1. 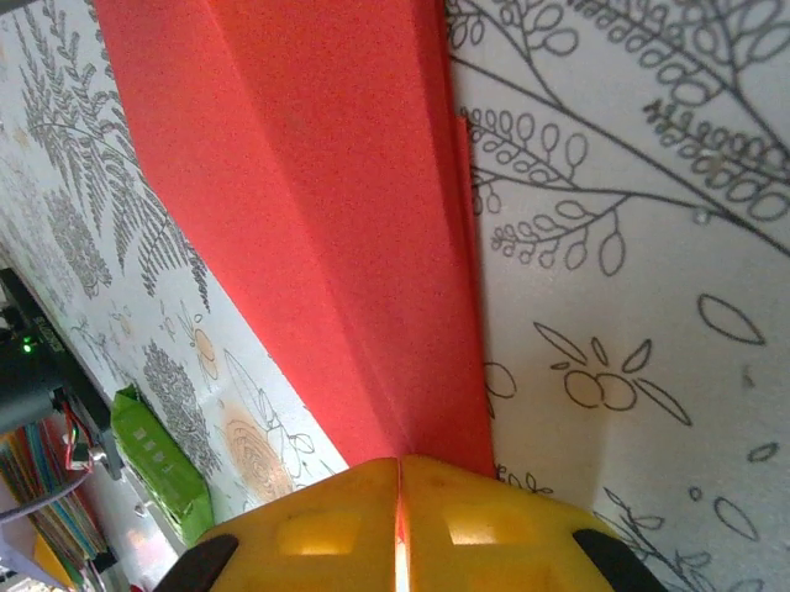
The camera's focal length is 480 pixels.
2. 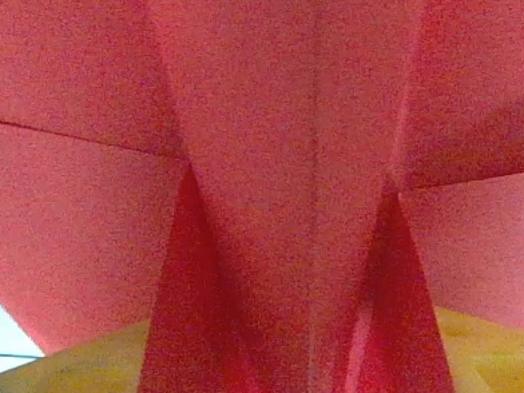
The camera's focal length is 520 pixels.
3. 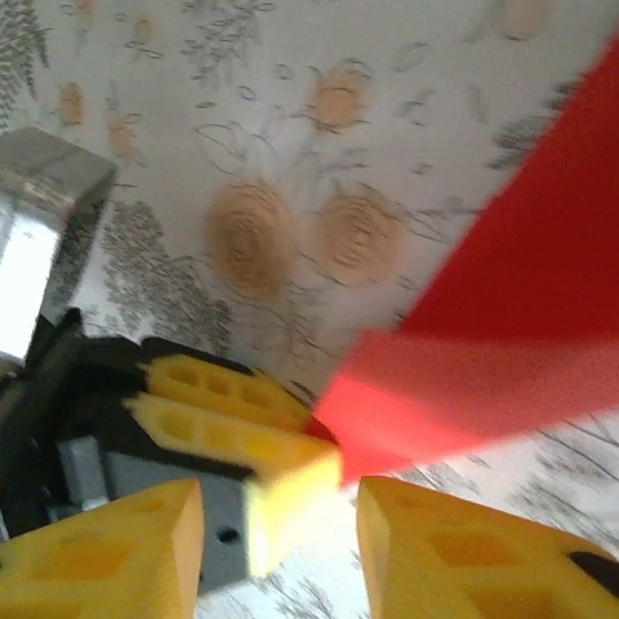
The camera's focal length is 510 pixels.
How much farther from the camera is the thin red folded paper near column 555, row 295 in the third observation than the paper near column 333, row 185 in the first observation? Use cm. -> 3.7 cm
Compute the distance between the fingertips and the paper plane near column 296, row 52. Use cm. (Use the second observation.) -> 5.4 cm
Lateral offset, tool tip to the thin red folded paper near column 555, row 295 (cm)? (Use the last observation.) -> 6.2 cm to the right
